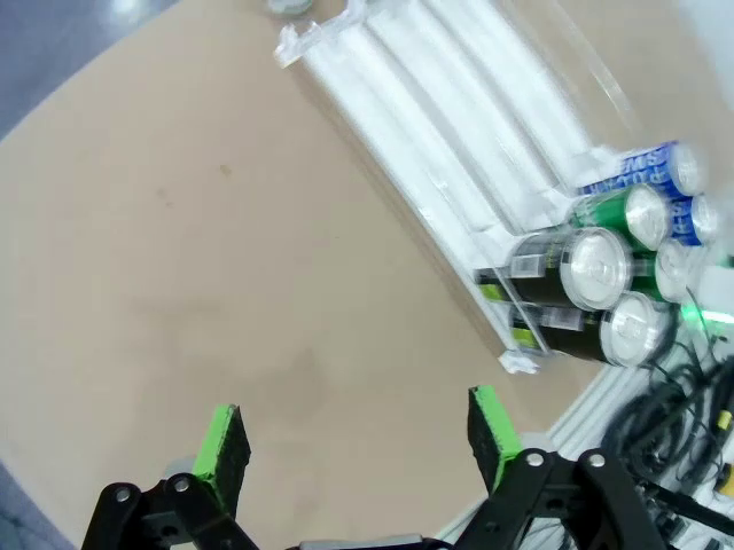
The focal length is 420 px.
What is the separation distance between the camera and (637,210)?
0.257m

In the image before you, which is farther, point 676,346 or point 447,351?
point 676,346

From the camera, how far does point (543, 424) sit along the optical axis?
1.322 ft

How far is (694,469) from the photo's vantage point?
66.3cm

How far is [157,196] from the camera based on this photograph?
0.317 m

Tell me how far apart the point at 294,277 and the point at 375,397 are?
127mm

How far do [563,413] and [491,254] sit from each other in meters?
0.206

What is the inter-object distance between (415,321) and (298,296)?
106mm

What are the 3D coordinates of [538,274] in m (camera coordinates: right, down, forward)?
(0.119, -0.004, 0.271)

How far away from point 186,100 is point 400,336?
0.932 feet

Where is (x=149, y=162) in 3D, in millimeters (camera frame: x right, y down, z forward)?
(-185, -101, 314)

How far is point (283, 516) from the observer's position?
1.116 ft

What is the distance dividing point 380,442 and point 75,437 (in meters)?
0.286

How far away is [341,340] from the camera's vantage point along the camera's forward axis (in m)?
0.352

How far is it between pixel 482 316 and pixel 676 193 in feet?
0.704

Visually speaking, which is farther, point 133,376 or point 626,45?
point 626,45

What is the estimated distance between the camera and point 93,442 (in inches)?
11.81

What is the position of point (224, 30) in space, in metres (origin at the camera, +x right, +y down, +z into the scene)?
(-0.132, -0.234, 0.325)

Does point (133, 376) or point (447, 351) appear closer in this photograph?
point (133, 376)

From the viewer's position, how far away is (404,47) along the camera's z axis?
1.169ft

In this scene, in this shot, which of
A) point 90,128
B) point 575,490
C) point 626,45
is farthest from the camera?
point 626,45

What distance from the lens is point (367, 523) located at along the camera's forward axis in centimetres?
35.9

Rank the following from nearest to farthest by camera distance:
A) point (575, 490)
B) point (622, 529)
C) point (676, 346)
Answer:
point (622, 529) < point (575, 490) < point (676, 346)
